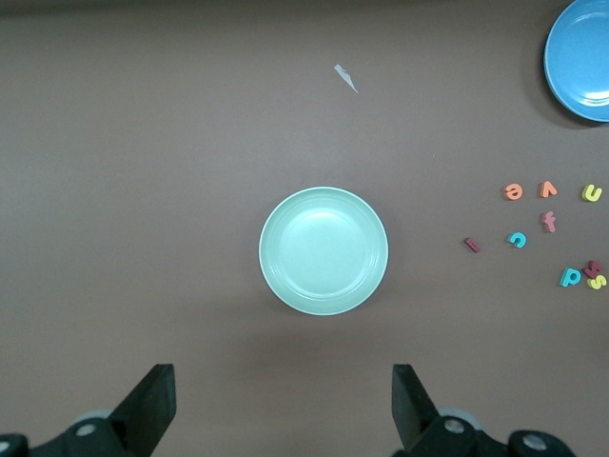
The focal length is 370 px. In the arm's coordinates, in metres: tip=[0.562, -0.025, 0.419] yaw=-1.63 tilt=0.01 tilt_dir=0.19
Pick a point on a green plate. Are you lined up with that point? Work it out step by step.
Green plate: pixel (324, 251)
Going straight down, the gripper lands at: (301, 250)
Offset right in the picture ≈ 0.036 m
Offset up in the picture ≈ -0.003 m
Picture right, in the arm's axes = (cos(yaw), sin(yaw)) = (cos(-1.63), sin(-1.63)) = (-0.059, -0.998)
Picture up, in the arm's axes = (-sin(yaw), cos(yaw)) = (0.998, -0.059)
Move = offset right × picture right + offset up × picture up = 0.036 × (-0.059, -0.998) + (-0.003) × (0.998, -0.059) = (-0.005, -0.036) m
New position = tip + move = (0.562, -0.025) + (-0.005, -0.036) = (0.557, -0.061) m
Distance to move = √((-0.005)² + (-0.036)²) = 0.036 m
Lined up (within 0.02 m)? 0.036 ≥ 0.02, so no
